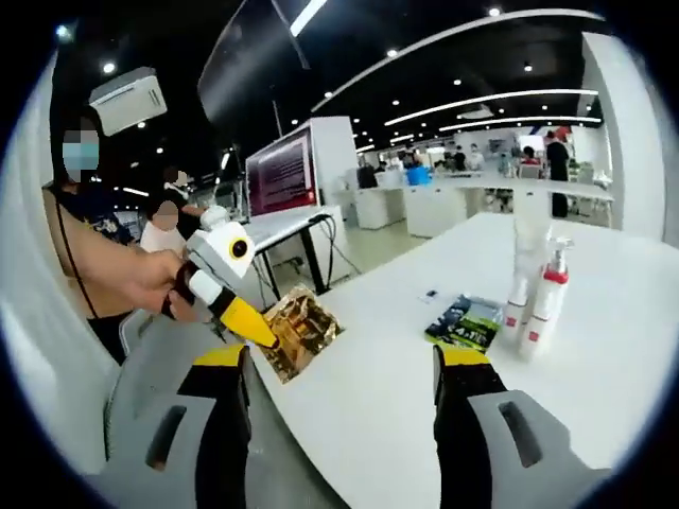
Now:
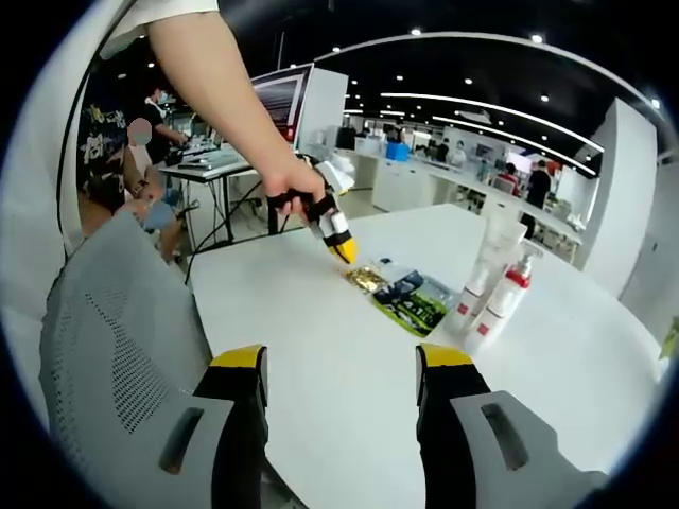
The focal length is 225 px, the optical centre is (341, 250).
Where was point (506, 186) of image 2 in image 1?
[532, 170]
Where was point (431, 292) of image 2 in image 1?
[480, 312]
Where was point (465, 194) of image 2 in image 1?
[493, 195]
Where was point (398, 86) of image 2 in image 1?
[397, 111]
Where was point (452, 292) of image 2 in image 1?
[501, 305]
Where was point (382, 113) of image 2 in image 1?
[392, 142]
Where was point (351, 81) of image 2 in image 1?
[353, 120]
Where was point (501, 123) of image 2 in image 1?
[501, 111]
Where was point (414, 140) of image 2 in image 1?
[430, 158]
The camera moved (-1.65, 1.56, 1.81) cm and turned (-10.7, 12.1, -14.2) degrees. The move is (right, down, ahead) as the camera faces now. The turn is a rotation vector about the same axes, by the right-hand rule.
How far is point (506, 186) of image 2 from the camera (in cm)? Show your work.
Match in image 1: (532, 170)
Lens distortion: too large to triangulate
Depth ≈ 333.2 cm
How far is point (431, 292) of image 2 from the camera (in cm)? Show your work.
Match in image 1: (480, 312)
Lens distortion: too large to triangulate
Depth ≈ 38.6 cm
